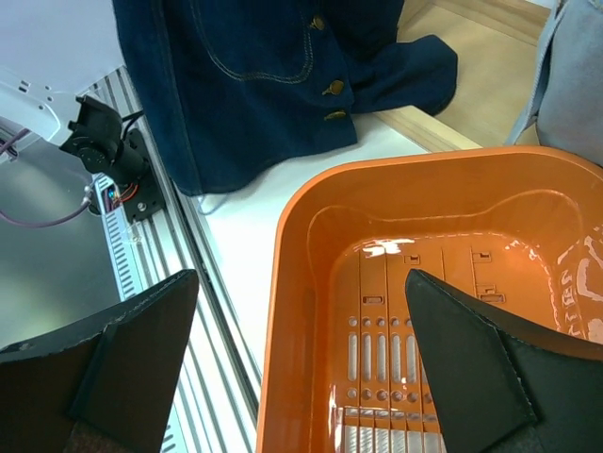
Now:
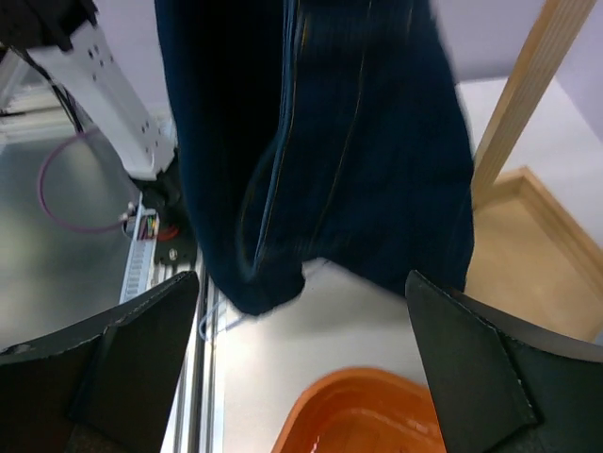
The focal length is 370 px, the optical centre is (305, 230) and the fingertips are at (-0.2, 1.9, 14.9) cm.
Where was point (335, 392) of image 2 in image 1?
[317, 215]
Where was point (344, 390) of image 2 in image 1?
[325, 209]
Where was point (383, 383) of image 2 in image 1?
[358, 174]
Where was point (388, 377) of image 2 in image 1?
[359, 164]
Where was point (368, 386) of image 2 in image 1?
[347, 197]
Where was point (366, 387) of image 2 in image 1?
[345, 200]
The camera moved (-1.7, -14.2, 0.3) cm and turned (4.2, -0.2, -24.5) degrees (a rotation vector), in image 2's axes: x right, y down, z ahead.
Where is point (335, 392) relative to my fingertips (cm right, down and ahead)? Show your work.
In image 1: (317, 215)
Lens distortion: small
Without the rotation = (317, 215) rotated by (-4.2, 0.2, 24.5) degrees = (318, 248)
Shift in y = 248 − 392 = -144 px
Pixels from centre = 248 − 230 = 18 px
Depth = (focal length × move down − pixels from centre × move ahead) ÷ shift = (370 × (-14.2) − 18 × 0.3) ÷ (-144) = (-5254 − 5.4) ÷ (-144) = -5259.4 ÷ (-144) = 36.5 cm
Right of the camera = (x − centre x) × depth ÷ focal length = (335 − 305) × 36.5 ÷ 370 = 3.0 cm
Down from the camera = (y − centre y) × depth ÷ focal length = (392 − 230) × 36.5 ÷ 370 = 16.0 cm
From the fingertips = (right, down, depth) − fingertips = (3.0, 16.0, 36.5) − (-0.2, 1.9, 14.9) = (3.2, 14.1, 21.6) cm
If I closed now, would that point be between the fingertips? no
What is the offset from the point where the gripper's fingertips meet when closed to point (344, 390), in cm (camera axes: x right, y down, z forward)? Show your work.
In image 1: (325, 209)
Lens distortion: small
Without the rotation = (325, 209) rotated by (-4.2, 0.2, 24.5) degrees = (327, 246)
Shift in y = 246 − 390 = -144 px
Pixels from centre = 246 − 230 = 16 px
Depth = (focal length × move down − pixels from centre × move ahead) ÷ shift = (370 × (-14.2) − 16 × 0.3) ÷ (-144) = (-5254 − 4.8) ÷ (-144) = -5258.8 ÷ (-144) = 36.5 cm
Right of the camera = (x − centre x) × depth ÷ focal length = (344 − 305) × 36.5 ÷ 370 = 3.8 cm
Down from the camera = (y − centre y) × depth ÷ focal length = (390 − 230) × 36.5 ÷ 370 = 15.8 cm
From the fingertips = (right, down, depth) − fingertips = (3.8, 15.8, 36.5) − (-0.2, 1.9, 14.9) = (4.0, 13.9, 21.6) cm
If I closed now, would that point be between the fingertips? no
